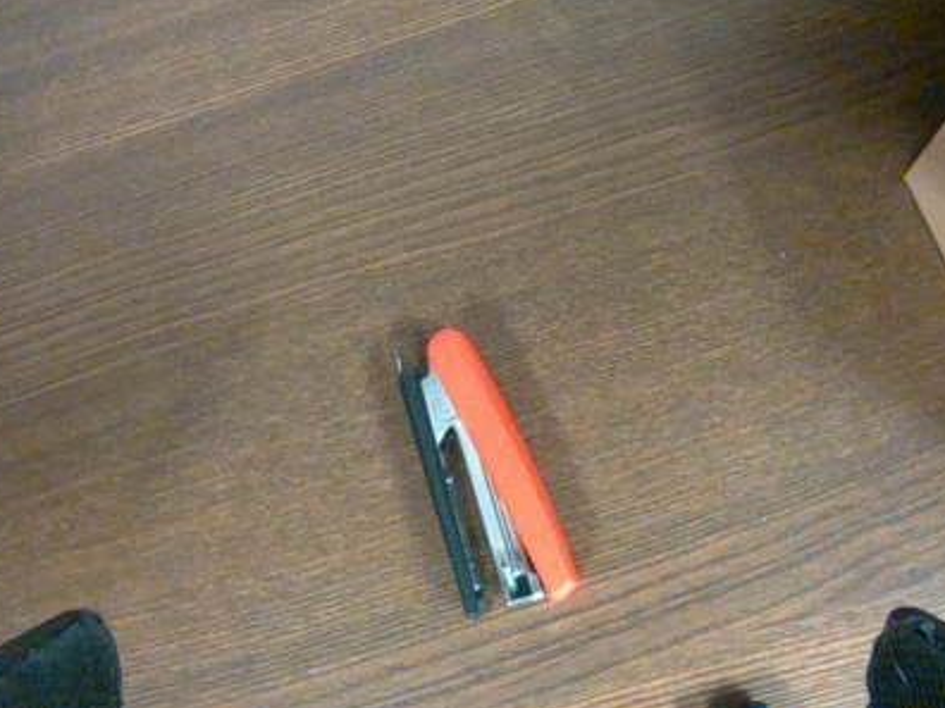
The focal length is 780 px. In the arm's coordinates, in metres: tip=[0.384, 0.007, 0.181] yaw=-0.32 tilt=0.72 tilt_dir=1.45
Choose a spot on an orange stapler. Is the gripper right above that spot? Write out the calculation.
Orange stapler: pixel (464, 427)
Where the gripper would land: (587, 595)
Error right in the picture ~ -0.041 m
Error up in the picture ~ 0.058 m
Picture right, in the arm's axes = (cos(yaw), sin(yaw)) = (cos(-0.32), sin(-0.32)) = (0.949, -0.315)
Picture up, in the arm's axes = (-sin(yaw), cos(yaw)) = (0.315, 0.949)
Move = error right * picture right + error up * picture up = -0.041 * (0.949, -0.315) + 0.058 * (0.315, 0.949) = (-0.021, 0.068) m
Target = tip + move = (0.384, 0.007) + (-0.021, 0.068) = (0.363, 0.075) m
Distance to move = sqrt((-0.021)**2 + 0.068**2) = 0.071 m
Lined up (within 0.02 m)? 0.071 >= 0.02, so no
